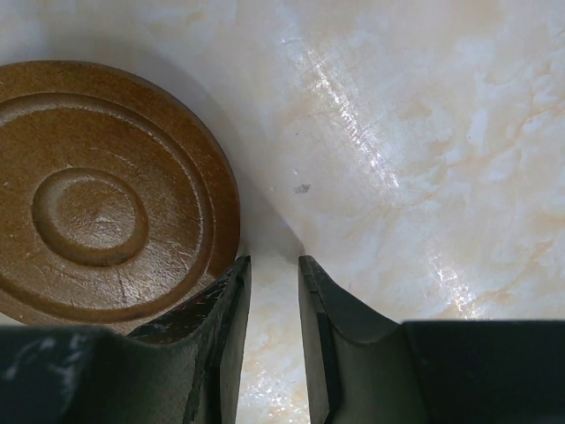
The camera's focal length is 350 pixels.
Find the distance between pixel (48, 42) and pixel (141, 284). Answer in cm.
9.1

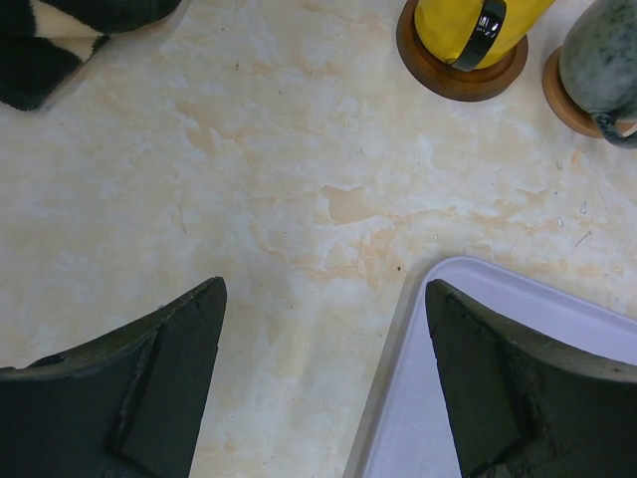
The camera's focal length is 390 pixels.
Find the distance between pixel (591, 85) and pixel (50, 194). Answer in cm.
38.3

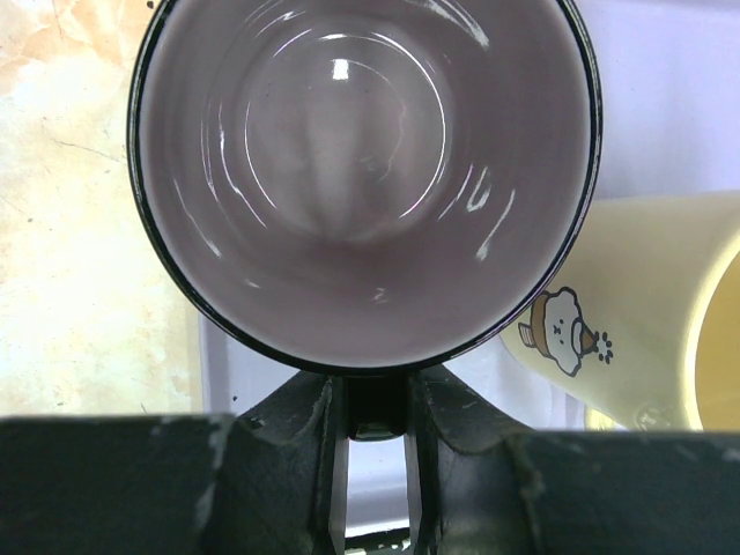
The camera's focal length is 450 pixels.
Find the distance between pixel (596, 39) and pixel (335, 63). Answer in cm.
12.7

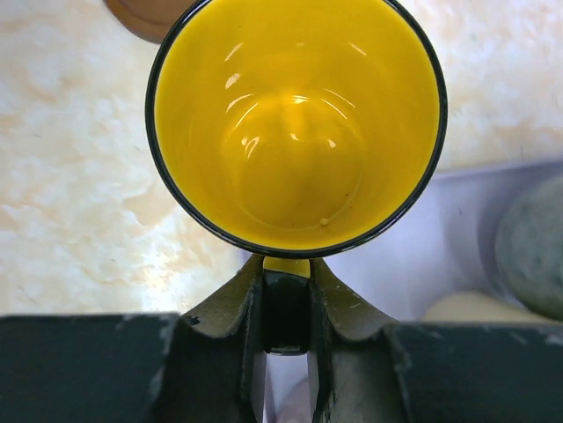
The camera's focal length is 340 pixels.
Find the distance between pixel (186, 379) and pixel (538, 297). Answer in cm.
21.8

